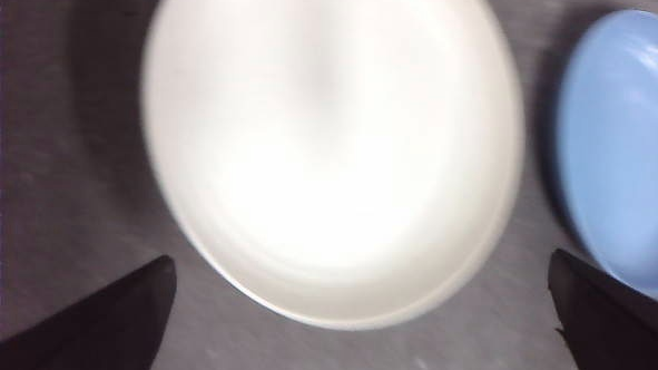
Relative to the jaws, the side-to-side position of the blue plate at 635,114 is 20 cm right.
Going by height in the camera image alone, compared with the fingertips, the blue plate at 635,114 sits higher.
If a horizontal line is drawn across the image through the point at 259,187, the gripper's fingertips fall below it.
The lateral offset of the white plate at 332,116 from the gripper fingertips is 2 cm left.
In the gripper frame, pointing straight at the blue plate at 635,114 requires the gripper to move down.
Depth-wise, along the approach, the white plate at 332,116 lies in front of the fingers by 15 cm.
